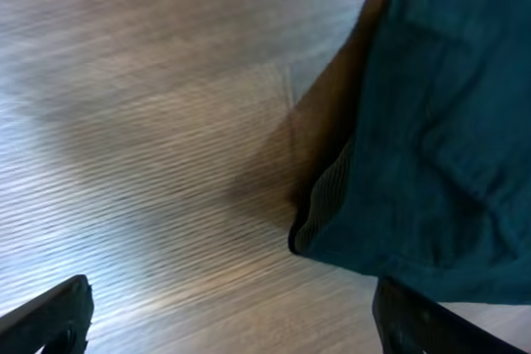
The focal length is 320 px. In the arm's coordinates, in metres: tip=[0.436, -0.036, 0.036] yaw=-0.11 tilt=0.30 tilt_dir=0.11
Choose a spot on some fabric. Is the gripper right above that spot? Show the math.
Fabric: at (433, 220)
Where the gripper would land: (200, 213)
Offset right in the picture ≈ 0.137 m
Offset up in the picture ≈ -0.025 m
Picture right, in the arm's axes = (cos(yaw), sin(yaw)) = (cos(-0.11), sin(-0.11)) = (0.994, -0.110)
Picture up, in the arm's axes = (-sin(yaw), cos(yaw)) = (0.110, 0.994)
Move = offset right × picture right + offset up × picture up = 0.137 × (0.994, -0.110) + (-0.025) × (0.110, 0.994) = (0.133, -0.040) m
Goal = tip + move = (0.436, -0.036) + (0.133, -0.040) = (0.569, -0.076) m
Distance to move = √(0.133² + (-0.040)²) = 0.139 m
Lined up (within 0.02 m)? 0.139 ≥ 0.02, so no
